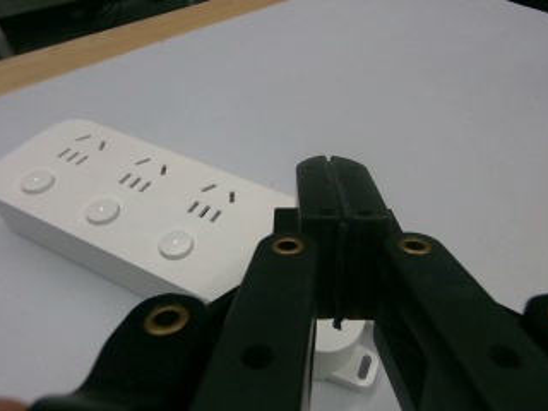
### Depth of the spot at (x=509, y=88) minus depth of the spot at (x=499, y=158)? No need to be exact. Tell me briefly.
The gap is 63 millimetres.

### Depth of the spot at (x=211, y=142) minus depth of the spot at (x=107, y=324)? No need to be exact. Tell me briefly.
The gap is 89 millimetres.

### Depth of the spot at (x=530, y=137) minus depth of the spot at (x=250, y=288)? No need to be exact. Tell me briefly.
The gap is 210 millimetres.

### How far away does the spot at (x=360, y=386) sit from the point where this was shot? No need to be exact. Tell me briefly.
About 152 millimetres from the camera.

